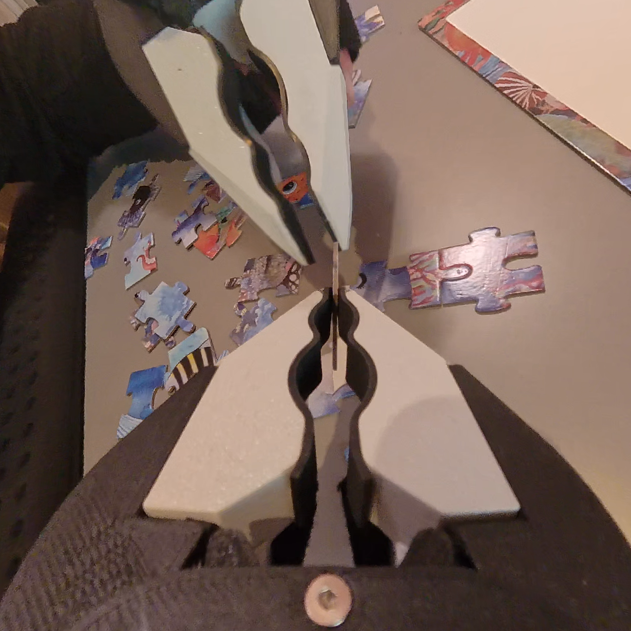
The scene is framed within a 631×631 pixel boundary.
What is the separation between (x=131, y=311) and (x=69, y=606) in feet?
0.963

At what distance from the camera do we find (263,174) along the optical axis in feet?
0.526

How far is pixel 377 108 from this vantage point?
0.948 feet

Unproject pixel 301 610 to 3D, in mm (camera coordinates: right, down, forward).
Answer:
(-1, 37, 47)

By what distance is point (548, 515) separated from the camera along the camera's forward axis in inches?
2.38

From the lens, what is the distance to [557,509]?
0.201 ft

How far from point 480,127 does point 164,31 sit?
177 millimetres

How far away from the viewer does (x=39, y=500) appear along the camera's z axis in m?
0.245

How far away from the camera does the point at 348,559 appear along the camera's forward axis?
166 mm

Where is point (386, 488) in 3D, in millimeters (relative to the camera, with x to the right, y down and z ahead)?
(13, 30, 67)

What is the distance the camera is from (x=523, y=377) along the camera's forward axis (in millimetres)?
165

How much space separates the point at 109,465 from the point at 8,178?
16.74 inches

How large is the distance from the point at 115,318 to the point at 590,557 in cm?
33.9

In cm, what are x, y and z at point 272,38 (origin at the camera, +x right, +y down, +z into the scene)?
(-1.5, -9.9, 14.7)

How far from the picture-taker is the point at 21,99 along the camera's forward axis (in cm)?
34.5

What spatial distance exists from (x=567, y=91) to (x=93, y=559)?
0.939 feet

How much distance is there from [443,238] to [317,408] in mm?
115

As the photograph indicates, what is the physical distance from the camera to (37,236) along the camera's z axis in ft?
1.359
